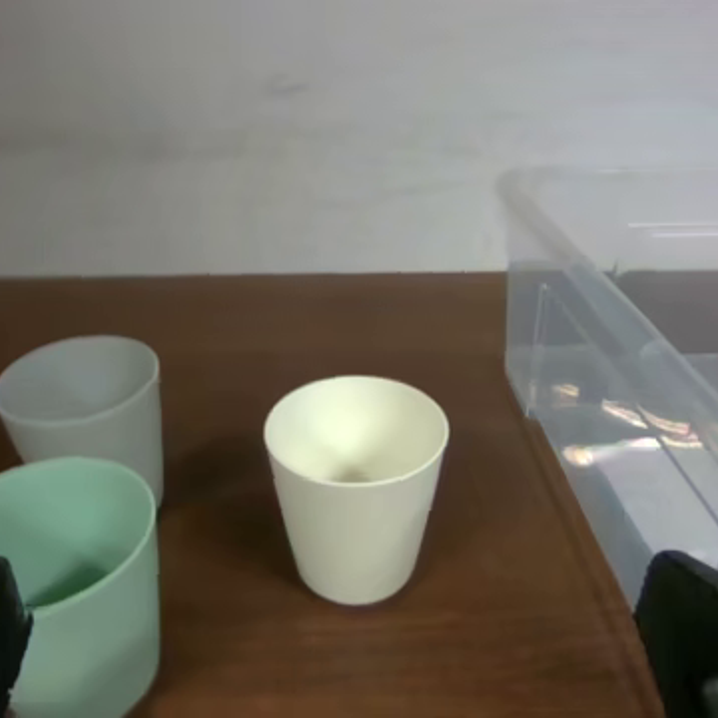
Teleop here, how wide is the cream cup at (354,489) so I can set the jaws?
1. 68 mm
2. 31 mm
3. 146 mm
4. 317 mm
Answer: 1
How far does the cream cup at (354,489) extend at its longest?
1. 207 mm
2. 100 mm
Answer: 2
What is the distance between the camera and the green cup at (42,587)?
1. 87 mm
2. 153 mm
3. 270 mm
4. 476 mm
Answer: 3
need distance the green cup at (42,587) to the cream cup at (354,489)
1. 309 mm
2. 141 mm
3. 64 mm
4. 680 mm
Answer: 2
